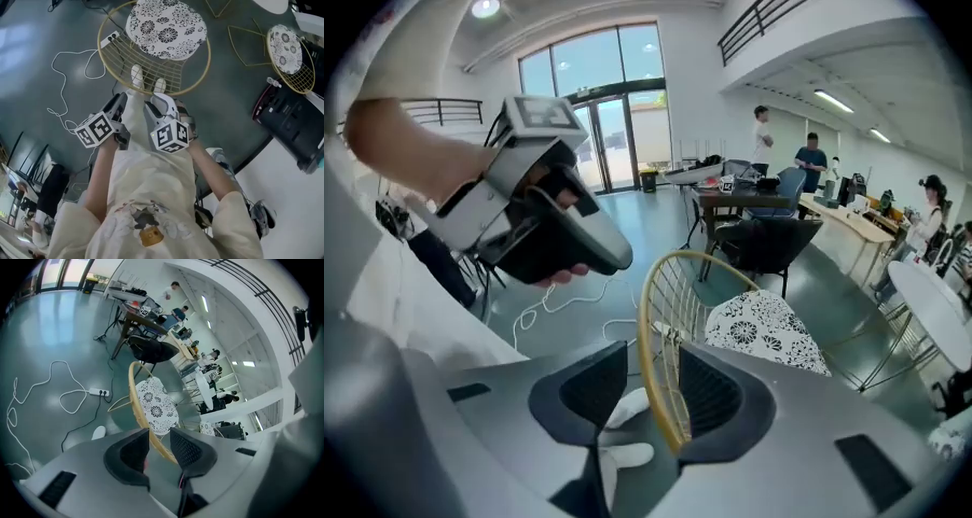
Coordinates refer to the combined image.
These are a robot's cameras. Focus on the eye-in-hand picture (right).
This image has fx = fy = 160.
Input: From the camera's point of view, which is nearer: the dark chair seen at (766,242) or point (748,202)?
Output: dark chair seen at (766,242)
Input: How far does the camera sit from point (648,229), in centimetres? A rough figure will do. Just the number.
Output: 217
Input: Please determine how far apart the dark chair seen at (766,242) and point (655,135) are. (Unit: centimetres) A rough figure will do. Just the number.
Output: 432
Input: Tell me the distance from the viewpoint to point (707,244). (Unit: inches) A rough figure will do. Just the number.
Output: 41
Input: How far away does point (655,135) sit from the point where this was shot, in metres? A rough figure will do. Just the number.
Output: 3.58
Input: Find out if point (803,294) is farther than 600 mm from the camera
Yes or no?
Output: yes
